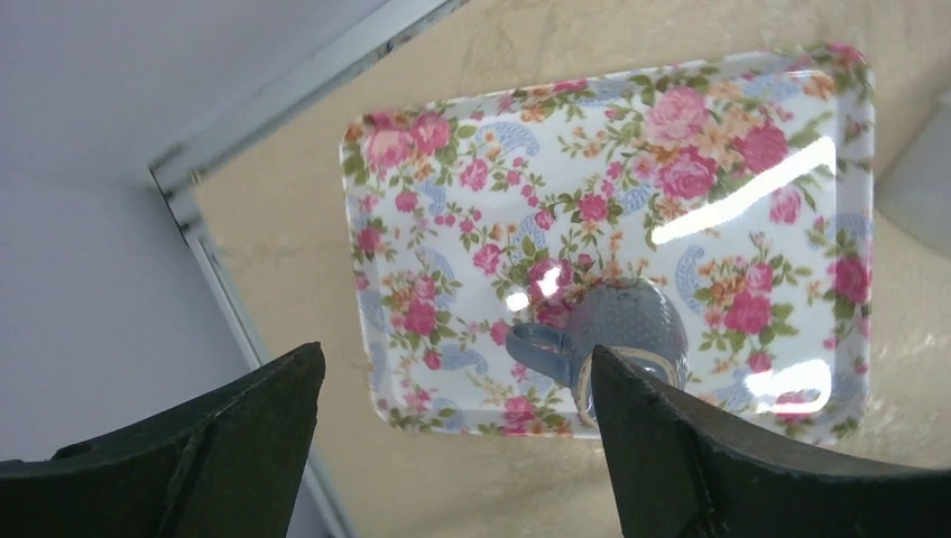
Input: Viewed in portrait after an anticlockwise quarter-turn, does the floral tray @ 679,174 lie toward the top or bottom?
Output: Top.
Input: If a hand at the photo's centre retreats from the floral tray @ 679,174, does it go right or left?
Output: Left.
